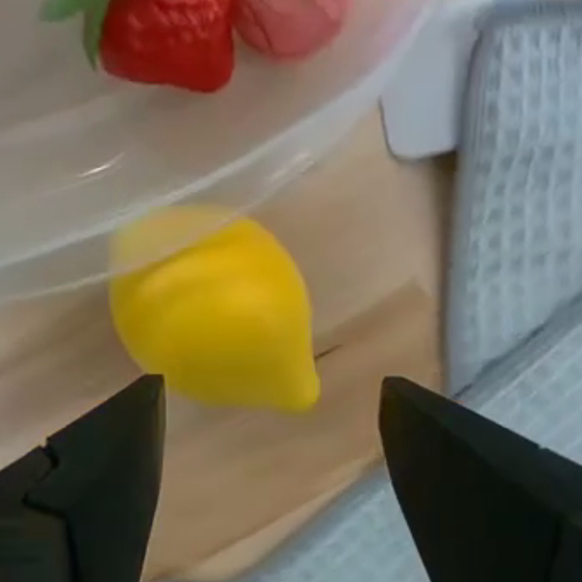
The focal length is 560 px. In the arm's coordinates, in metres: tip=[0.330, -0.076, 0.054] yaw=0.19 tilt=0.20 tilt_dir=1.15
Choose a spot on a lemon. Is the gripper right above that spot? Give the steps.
Lemon: at (215, 314)
Spot straight below the gripper: (260, 370)
Offset right in the image ≈ -0.011 m
Offset up in the image ≈ 0.013 m
Image right, in the arm's axes = (cos(yaw), sin(yaw)) = (cos(0.19), sin(0.19)) = (0.982, 0.189)
Image up, in the arm's axes = (-sin(yaw), cos(yaw)) = (-0.189, 0.982)
Move = offset right × image right + offset up × image up = -0.011 × (0.982, 0.189) + 0.013 × (-0.189, 0.982) = (-0.013, 0.011) m
New position = tip + move = (0.330, -0.076) + (-0.013, 0.011) = (0.317, -0.065) m
Distance to move = √((-0.013)² + 0.011²) = 0.017 m
Lined up (within 0.02 m)? 0.017 < 0.02, so yes
